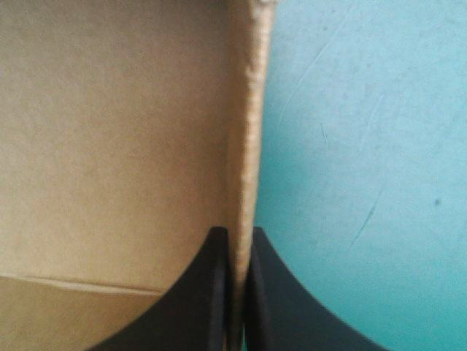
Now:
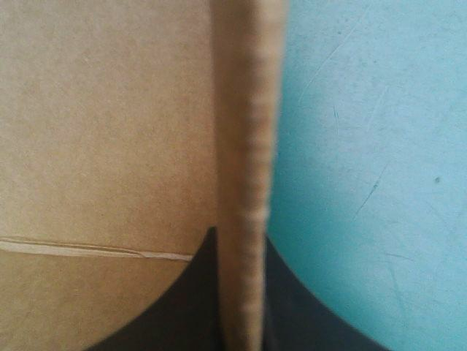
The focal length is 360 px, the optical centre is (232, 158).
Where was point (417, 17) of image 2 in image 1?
[418, 8]
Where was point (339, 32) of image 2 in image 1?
[324, 28]
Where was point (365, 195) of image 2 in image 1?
[361, 223]
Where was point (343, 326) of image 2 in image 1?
on the gripper
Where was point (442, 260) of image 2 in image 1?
[441, 285]
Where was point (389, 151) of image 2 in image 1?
[385, 172]
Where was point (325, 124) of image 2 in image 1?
[311, 145]
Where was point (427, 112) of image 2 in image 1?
[428, 126]
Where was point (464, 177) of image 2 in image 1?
[466, 196]
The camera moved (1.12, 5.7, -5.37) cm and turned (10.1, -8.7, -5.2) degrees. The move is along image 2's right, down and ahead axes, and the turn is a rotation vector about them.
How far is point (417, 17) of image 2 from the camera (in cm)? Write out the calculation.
Match in image 1: (418, 8)
Lens distortion: small
Corrected for the turn = (418, 8) rotated by (-10.1, 8.7, 5.2) degrees = (492, 88)
Disparity in x = 492 − 417 = 75 px
Pixels from centre = 492 − 232 = 260 px
Depth = (focal length × move right − pixels from centre × move ahead) / disparity = (360 × 1.12 − 260 × (-5.37)) / 75 = (403.2 − (-1396.2)) / 75 = 1799.4 / 75 = 24.0 cm
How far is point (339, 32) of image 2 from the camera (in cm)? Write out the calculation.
Match in image 1: (324, 28)
Lens distortion: small
Corrected for the turn = (324, 28) rotated by (-10.1, 8.7, 5.2) degrees = (388, 102)
Disparity in y = 102 − 32 = 70 px
Pixels from centre = 102 − 158 = -56 px
Depth = (focal length × move down − pixels from centre × move ahead) / disparity = (360 × 5.7 − (-56) × (-5.37)) / 70 = (2052 − 300.72) / 70 = 1751.28 / 70 = 25.0 cm
